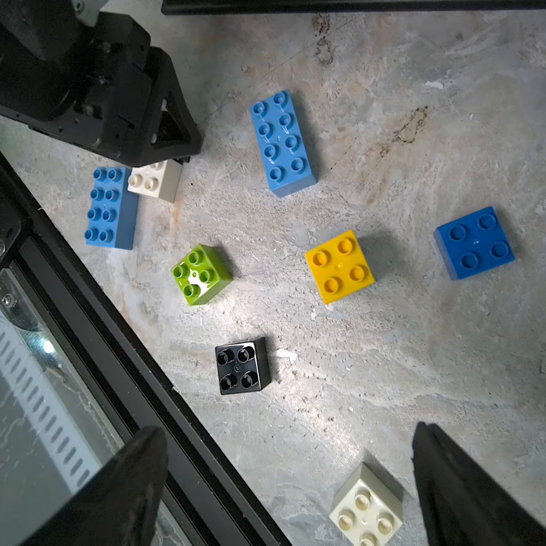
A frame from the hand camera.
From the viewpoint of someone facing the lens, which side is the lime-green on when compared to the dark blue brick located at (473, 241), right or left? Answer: right
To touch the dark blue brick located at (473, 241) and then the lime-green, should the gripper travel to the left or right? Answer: left
